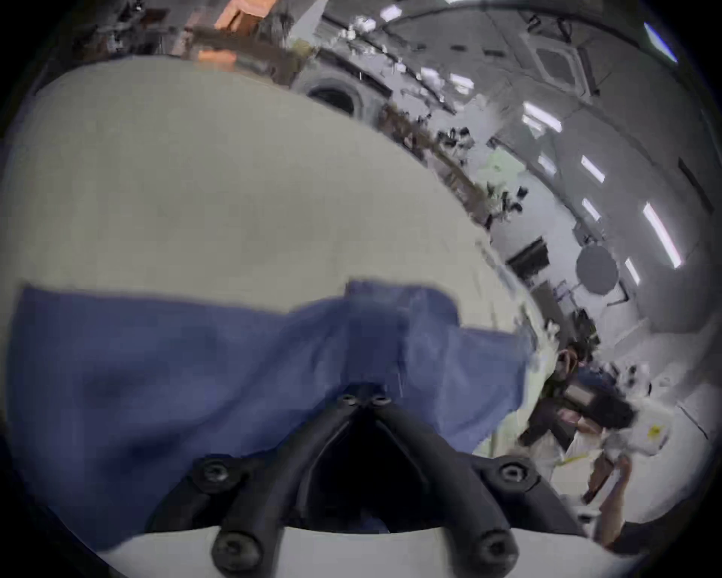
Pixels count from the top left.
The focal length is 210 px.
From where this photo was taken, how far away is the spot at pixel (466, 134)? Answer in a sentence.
From the lens, the spot at pixel (466, 134) is about 3.25 meters away.

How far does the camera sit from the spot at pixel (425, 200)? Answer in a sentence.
The depth at the spot at pixel (425, 200) is 0.56 meters.

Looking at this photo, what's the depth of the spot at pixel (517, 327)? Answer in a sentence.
The spot at pixel (517, 327) sits 0.52 meters from the camera.

